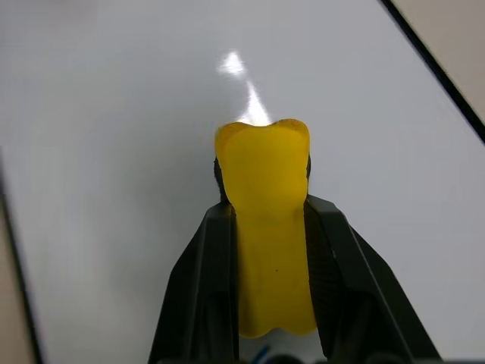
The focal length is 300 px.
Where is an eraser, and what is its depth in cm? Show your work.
Position in the image: (270, 228)
Endpoints: (261, 126), (273, 328)
Apparent size = sqrt((273 - 261)**2 + (328 - 126)**2) = 202 px
Physical size ~ 6.0 cm
Distance from the camera = focal length * physical size / apparent size = 300 * 6.0 / 202 = 8.9 cm
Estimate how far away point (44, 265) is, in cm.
12.6
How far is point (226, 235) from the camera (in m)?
0.074
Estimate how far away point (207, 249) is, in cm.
6.9
